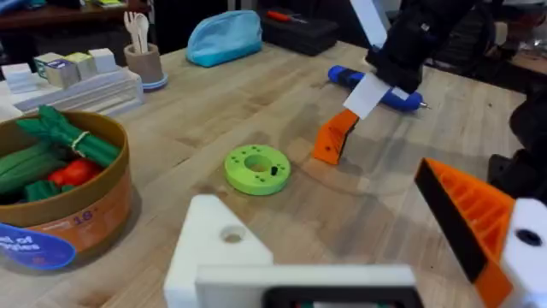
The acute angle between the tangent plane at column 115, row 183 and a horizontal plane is 86°.
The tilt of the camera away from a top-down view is 53°.
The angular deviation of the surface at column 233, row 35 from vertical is 27°.
